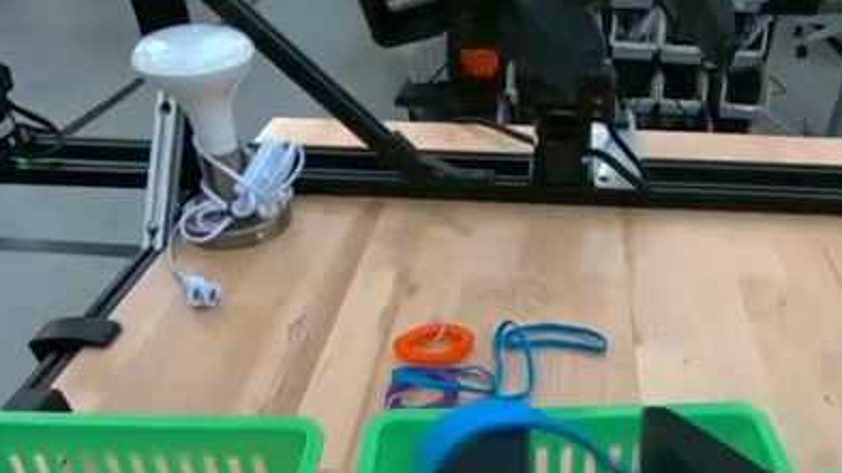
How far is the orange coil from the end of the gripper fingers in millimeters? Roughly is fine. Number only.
421
